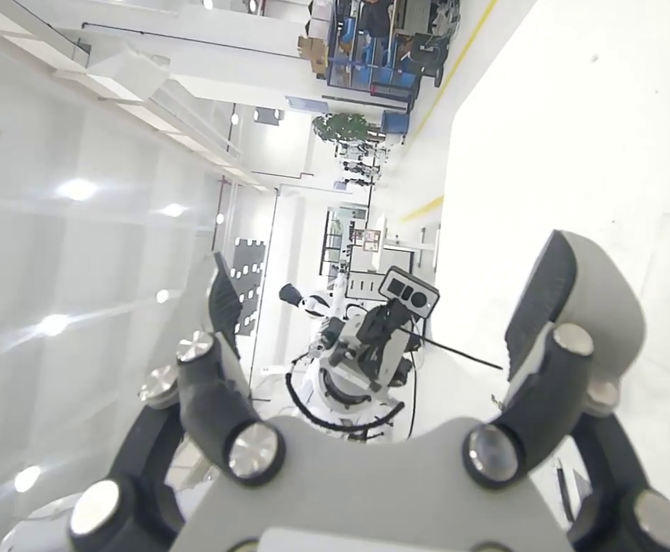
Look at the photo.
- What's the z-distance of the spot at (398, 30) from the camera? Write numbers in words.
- Three hundred thirty-eight centimetres
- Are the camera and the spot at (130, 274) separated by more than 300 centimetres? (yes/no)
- Yes
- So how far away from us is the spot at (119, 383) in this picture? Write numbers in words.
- Six hundred thirteen centimetres
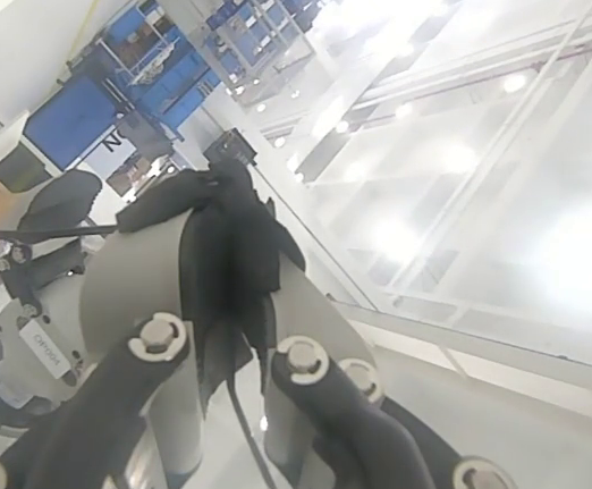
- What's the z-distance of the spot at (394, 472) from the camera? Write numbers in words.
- Eight centimetres
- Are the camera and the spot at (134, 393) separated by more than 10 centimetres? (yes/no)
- No
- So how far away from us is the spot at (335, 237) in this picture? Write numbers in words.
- Six hundred eighteen centimetres
